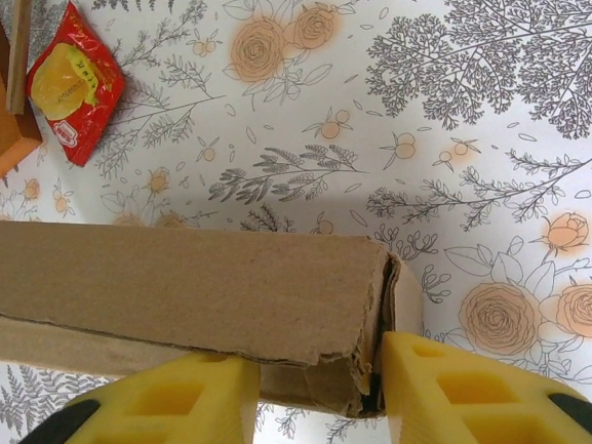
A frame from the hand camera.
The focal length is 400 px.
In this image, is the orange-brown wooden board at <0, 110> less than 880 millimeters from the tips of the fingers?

yes

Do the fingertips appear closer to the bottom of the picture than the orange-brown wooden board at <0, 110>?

yes

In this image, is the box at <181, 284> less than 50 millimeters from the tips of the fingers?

yes

